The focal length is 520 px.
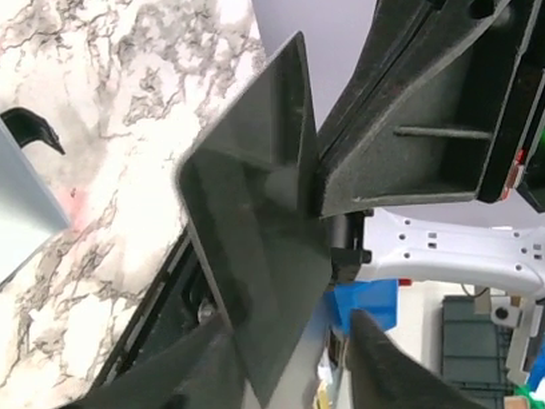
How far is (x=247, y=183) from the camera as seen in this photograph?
112 millimetres

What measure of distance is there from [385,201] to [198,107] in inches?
15.55

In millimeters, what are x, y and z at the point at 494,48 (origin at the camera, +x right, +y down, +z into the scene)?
(76, -53, 177)

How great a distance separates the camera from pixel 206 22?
1.812ft

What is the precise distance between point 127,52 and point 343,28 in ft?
1.209

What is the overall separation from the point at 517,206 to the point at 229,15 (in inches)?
19.71

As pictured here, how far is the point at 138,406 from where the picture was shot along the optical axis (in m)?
0.076

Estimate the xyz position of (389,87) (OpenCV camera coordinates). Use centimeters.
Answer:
(3.4, -3.4, 15.3)

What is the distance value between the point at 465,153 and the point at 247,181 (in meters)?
0.108

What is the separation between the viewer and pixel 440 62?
0.505 feet

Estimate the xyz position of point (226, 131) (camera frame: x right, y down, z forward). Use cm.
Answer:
(-0.8, -1.3, 10.1)

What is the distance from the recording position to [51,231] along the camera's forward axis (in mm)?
306

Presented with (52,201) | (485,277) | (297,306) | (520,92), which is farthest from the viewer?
(485,277)

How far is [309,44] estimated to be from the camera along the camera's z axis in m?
0.726

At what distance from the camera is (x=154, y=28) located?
462 mm

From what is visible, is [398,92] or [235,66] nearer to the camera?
[398,92]

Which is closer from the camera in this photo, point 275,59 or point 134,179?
point 275,59

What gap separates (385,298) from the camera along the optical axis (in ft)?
3.297

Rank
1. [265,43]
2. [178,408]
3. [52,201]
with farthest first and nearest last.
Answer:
[265,43] > [52,201] > [178,408]

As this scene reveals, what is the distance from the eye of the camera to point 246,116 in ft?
0.348

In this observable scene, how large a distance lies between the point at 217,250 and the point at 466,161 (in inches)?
4.63

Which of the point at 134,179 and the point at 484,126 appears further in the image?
the point at 134,179

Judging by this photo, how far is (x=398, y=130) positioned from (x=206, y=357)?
9.1 centimetres
